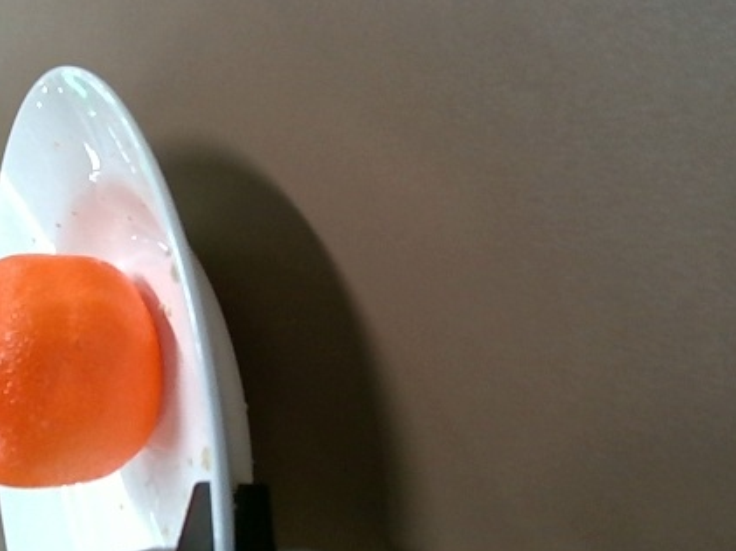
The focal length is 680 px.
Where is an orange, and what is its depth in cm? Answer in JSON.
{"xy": [55, 373], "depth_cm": 16.9}
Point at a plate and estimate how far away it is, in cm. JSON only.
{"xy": [81, 184], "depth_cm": 22.4}
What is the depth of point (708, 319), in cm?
9.3
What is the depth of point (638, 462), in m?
0.101
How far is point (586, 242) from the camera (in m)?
0.106
